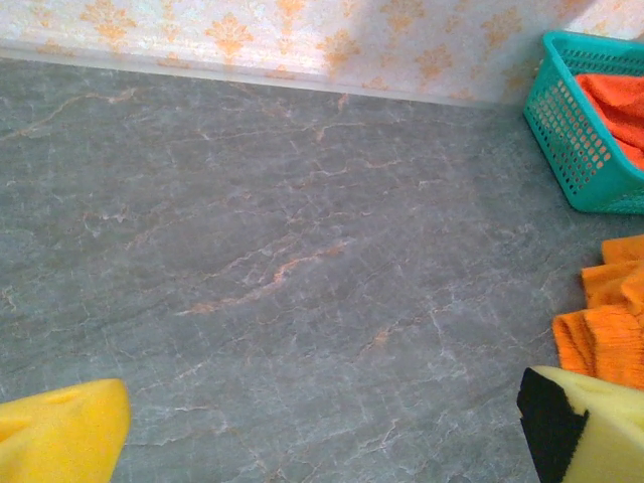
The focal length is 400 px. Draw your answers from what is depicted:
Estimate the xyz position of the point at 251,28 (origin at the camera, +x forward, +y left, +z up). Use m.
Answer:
(0.495, 0.083, 0.269)

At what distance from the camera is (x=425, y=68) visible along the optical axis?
0.569m

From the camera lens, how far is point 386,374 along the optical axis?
0.354 metres

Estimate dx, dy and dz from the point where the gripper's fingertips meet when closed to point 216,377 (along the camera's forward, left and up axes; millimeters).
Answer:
(230, 83, -76)

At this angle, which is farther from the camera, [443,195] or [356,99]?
[356,99]

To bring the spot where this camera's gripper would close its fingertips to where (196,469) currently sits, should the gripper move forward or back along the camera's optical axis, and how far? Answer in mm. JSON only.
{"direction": "forward", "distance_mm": 195}

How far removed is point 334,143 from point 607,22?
41.9cm

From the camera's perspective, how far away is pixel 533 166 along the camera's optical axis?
54.5 cm

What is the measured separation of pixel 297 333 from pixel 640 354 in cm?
31.1

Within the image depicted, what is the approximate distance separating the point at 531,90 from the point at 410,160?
238 millimetres

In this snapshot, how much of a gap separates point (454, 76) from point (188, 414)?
1.842 ft

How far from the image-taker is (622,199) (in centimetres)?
46.9

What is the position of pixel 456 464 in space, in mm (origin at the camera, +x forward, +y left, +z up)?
(327, -116, -185)

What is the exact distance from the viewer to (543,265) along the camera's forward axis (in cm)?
45.7

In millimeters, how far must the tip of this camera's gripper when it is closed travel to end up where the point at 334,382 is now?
262

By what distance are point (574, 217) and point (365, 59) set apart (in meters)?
0.349

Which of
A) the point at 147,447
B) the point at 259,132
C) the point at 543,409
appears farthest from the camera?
the point at 259,132

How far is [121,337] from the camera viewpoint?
0.325m

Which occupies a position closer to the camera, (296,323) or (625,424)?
(625,424)

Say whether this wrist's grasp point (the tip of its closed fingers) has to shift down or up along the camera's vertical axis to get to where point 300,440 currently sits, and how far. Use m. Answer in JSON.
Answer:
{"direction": "down", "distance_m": 0.122}

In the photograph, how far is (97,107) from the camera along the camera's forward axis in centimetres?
44.3

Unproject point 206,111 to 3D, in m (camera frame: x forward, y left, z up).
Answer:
(0.474, 0.133, 0.158)

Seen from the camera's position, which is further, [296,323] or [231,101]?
[231,101]

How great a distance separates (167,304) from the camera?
1.137 feet

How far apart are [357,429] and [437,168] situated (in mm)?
328

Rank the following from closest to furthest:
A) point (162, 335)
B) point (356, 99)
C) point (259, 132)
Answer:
point (162, 335)
point (259, 132)
point (356, 99)

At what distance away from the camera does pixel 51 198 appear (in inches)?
14.77
